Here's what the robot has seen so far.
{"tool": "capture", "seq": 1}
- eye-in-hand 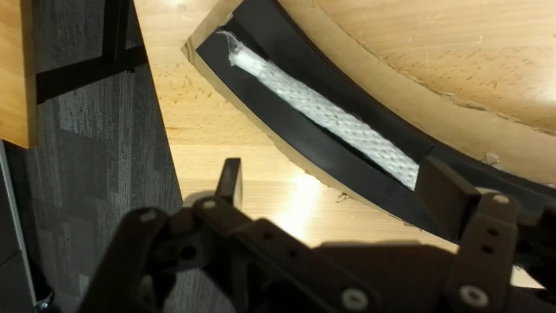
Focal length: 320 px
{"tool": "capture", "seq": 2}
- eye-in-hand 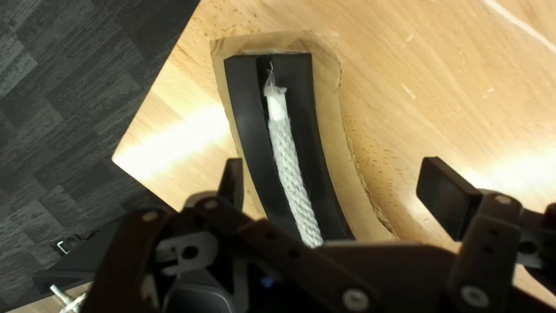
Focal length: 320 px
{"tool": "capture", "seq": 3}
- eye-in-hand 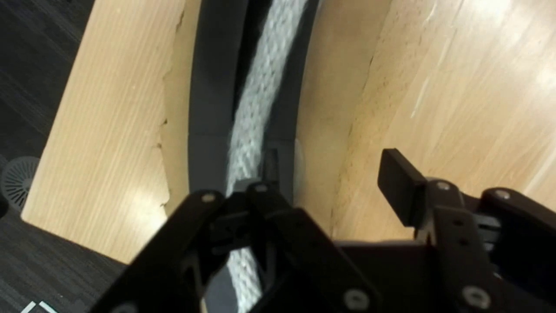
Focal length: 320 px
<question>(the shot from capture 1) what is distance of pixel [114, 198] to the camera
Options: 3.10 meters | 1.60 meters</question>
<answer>1.60 meters</answer>
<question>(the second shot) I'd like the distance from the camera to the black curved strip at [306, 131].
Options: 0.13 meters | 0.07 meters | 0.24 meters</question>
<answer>0.24 meters</answer>
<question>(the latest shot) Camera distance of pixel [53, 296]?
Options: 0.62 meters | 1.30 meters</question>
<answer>1.30 meters</answer>
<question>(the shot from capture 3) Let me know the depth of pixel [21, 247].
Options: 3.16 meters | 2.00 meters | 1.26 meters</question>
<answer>1.26 meters</answer>
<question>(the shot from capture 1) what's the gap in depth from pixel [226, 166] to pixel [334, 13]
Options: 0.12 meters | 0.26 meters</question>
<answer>0.12 meters</answer>
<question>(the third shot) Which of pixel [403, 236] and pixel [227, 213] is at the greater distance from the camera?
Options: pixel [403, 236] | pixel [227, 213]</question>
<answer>pixel [403, 236]</answer>
